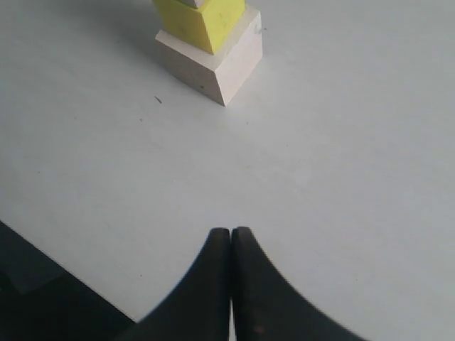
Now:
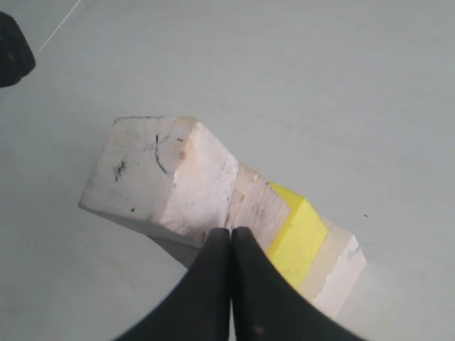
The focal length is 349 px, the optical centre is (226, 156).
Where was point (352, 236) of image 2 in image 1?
[259, 13]
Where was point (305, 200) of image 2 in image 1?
out of view
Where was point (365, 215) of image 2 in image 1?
[265, 30]
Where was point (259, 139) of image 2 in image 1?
out of view
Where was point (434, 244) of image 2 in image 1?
[304, 46]
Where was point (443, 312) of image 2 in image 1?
[303, 82]
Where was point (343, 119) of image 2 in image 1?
out of view
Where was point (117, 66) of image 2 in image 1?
out of view
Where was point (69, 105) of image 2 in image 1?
out of view
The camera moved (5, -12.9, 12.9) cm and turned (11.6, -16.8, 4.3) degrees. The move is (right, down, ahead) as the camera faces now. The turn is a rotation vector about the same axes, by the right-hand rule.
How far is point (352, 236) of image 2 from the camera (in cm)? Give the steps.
Match in image 1: (259, 13)
Lens distortion: small
Without the rotation = (259, 13) rotated by (-11.6, 16.8, -4.3) degrees = (354, 78)
Parallax in y = 78 - 236 = -158 px
Pixels from centre = 78 - 156 = -78 px
Depth = (focal length * move down - pixels from centre * move ahead) / parallax = (349 * (-12.9) - (-78) * 12.9) / (-158) = (-4502.1 - (-1006.2)) / (-158) = -3495.9 / (-158) = 22.1 cm
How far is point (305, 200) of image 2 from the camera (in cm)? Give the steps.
Match in image 1: out of view, so can't triangulate
Depth: about 18.5 cm
